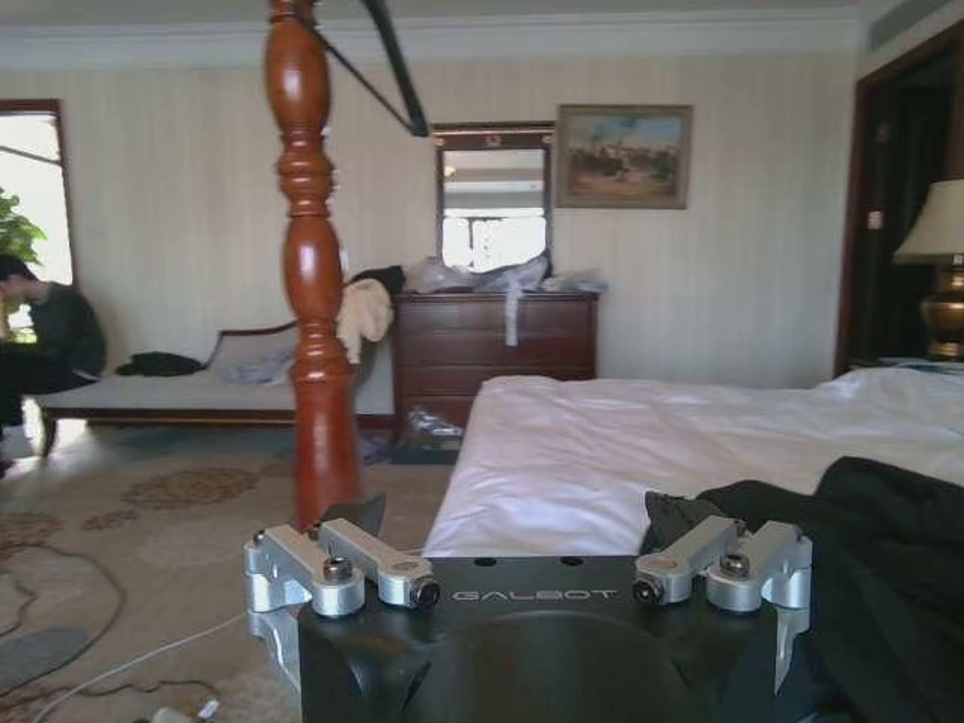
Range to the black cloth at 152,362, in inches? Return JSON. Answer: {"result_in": 148.2}
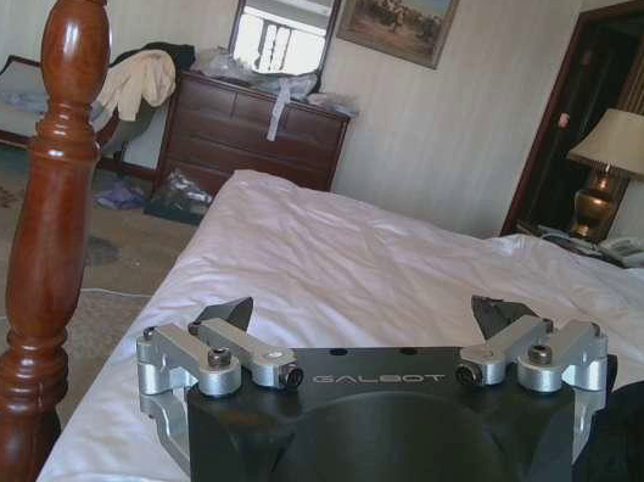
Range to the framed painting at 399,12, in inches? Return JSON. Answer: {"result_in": 141.6}
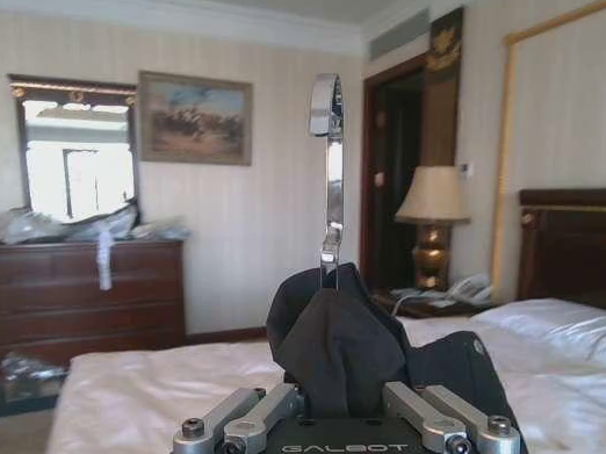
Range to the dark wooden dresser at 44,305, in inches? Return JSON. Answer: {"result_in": 106.9}
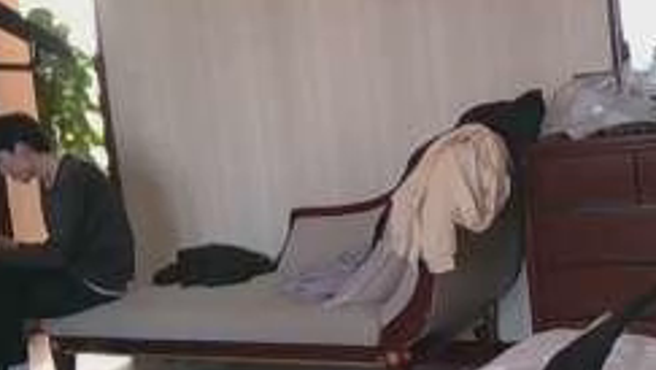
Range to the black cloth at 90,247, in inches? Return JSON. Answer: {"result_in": 158.7}
